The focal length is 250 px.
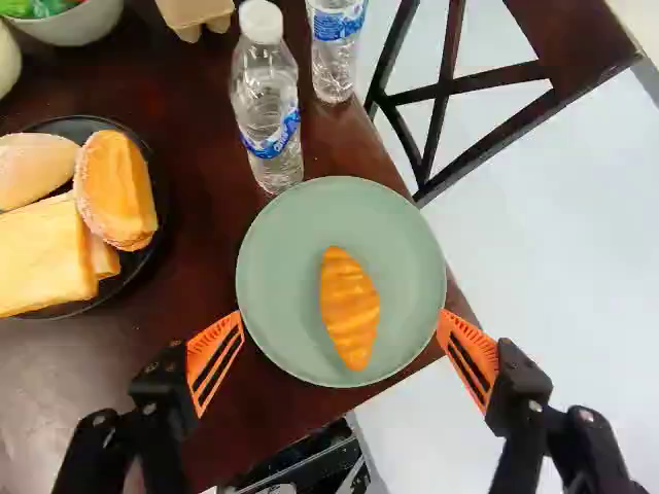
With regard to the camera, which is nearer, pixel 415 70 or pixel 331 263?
pixel 331 263

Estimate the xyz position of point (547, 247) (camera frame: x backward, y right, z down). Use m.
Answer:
(-1.149, 0.978, -0.049)

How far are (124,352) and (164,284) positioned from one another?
0.279 feet

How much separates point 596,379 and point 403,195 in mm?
1409

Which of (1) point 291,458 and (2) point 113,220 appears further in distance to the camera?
(1) point 291,458

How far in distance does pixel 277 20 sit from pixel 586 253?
159.6 cm

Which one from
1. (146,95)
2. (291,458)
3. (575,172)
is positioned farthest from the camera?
(575,172)

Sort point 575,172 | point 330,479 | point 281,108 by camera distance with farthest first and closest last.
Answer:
point 575,172
point 330,479
point 281,108

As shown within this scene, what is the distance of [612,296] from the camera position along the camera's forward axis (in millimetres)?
1134

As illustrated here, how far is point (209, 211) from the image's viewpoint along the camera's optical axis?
315 millimetres

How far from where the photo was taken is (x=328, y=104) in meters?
0.360

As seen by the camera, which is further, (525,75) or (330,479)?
(330,479)

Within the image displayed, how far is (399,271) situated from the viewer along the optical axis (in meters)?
0.319

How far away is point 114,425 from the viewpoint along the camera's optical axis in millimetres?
99

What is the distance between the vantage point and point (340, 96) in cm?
34.8

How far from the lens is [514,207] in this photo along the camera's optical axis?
116.9 centimetres

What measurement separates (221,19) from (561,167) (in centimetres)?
159.3

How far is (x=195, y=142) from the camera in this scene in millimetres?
330

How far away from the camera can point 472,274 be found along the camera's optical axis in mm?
1084

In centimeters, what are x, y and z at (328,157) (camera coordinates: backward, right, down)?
(-34.4, -1.6, -14.0)

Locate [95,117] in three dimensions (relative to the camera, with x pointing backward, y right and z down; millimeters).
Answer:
(-306, -318, -182)

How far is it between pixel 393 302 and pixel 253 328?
17.1 cm

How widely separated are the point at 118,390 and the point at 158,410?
0.831 feet
